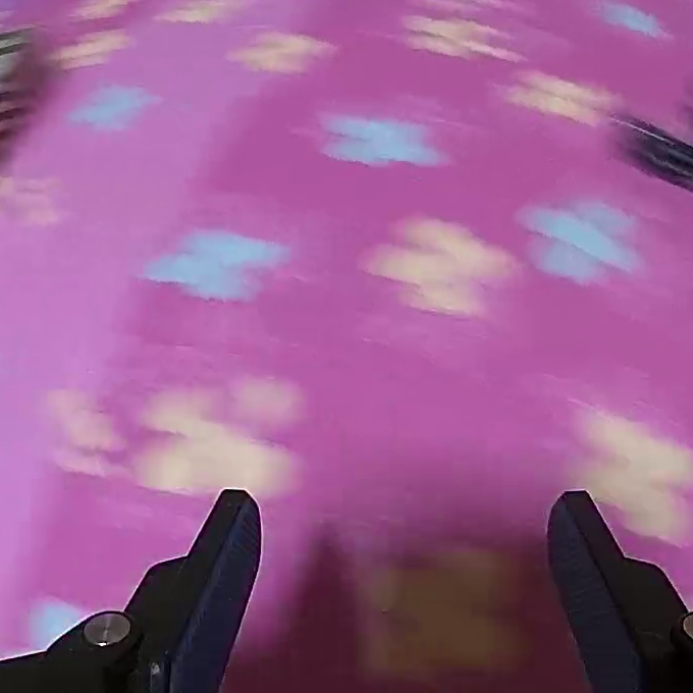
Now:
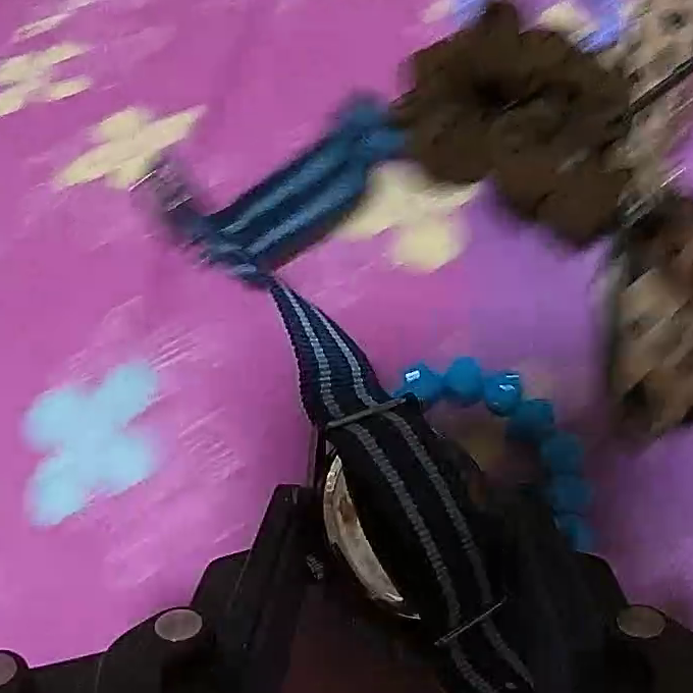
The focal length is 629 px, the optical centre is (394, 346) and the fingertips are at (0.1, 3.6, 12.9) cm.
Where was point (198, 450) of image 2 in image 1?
[667, 264]
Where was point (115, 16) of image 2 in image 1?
[505, 15]
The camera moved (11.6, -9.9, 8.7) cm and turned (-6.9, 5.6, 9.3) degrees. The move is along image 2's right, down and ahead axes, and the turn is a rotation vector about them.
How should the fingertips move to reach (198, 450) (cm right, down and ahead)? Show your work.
Same point in image 1: (667, 264)
Lens distortion: too large to triangulate
Estimated depth ≈ 13.8 cm
Right of the camera ≈ -4.5 cm
Down from the camera ≈ 2.4 cm
From the fingertips = (right, down, depth) - fingertips = (-4.5, 2.4, 13.8) - (0.1, 3.6, 12.9) = (-4.6, -1.2, 0.9) cm
If I closed now, would that point be between the fingertips? maybe
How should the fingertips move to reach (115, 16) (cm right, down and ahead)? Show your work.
Same point in image 1: (505, 15)
Lens distortion: too large to triangulate
Estimated depth ≈ 21.3 cm
Right of the camera ≈ -11.4 cm
Down from the camera ≈ -13.5 cm
From the fingertips = (right, down, depth) - fingertips = (-11.4, -13.5, 21.3) - (0.1, 3.6, 12.9) = (-11.5, -17.1, 8.4) cm
If I closed now, would that point be between the fingertips? no
